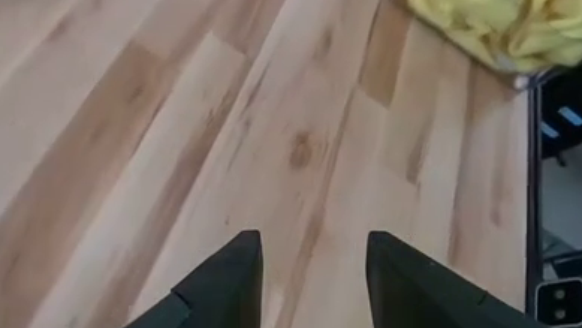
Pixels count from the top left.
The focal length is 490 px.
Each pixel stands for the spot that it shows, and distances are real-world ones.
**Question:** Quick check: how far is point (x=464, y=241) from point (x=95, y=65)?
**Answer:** around 0.338 m

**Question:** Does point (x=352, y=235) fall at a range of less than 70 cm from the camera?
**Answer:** yes

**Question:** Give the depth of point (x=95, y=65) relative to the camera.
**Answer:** around 0.327 m

